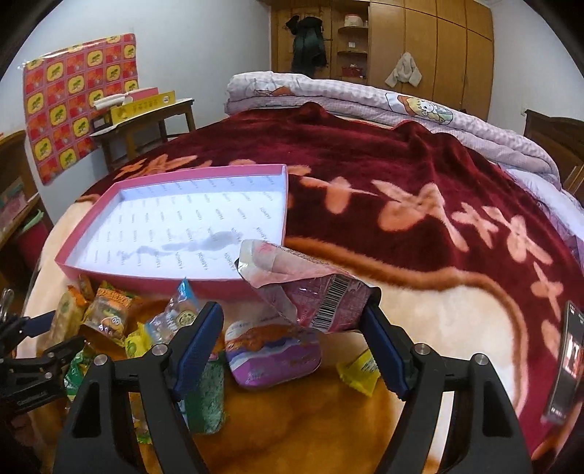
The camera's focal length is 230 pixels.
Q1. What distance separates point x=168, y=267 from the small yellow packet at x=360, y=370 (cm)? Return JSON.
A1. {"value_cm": 18.6}

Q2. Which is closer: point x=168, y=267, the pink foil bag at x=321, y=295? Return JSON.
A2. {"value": "pink foil bag at x=321, y=295"}

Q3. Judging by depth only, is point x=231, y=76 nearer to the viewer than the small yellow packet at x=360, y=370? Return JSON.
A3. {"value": false}

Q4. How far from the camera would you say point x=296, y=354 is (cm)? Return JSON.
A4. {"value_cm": 12.7}

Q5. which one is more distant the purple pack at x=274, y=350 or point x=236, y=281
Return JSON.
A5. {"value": "point x=236, y=281"}

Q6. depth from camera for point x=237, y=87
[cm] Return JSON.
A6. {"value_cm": 89.2}

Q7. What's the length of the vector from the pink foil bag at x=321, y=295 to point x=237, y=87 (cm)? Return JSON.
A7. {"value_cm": 116.6}

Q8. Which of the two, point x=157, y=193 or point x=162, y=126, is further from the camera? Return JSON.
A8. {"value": "point x=162, y=126"}

